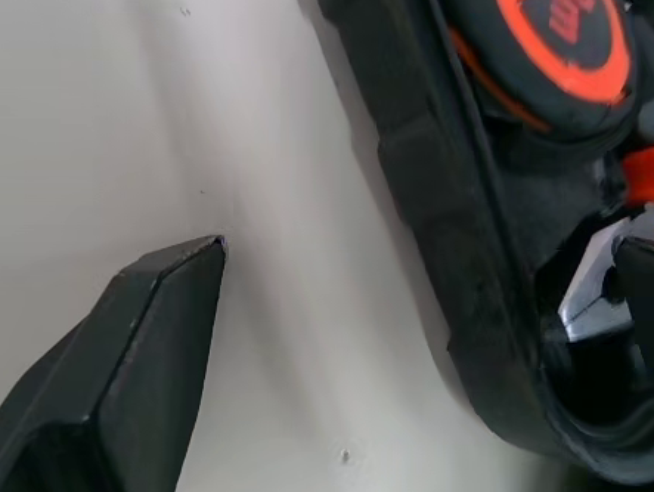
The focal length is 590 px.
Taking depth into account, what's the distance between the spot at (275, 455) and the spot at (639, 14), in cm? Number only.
13.3

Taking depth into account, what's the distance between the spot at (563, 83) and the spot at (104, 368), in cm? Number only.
8.8

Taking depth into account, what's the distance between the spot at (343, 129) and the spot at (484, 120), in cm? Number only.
2.9

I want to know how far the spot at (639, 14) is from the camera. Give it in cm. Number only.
13.8

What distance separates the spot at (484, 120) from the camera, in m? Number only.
0.103

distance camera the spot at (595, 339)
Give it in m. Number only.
0.113

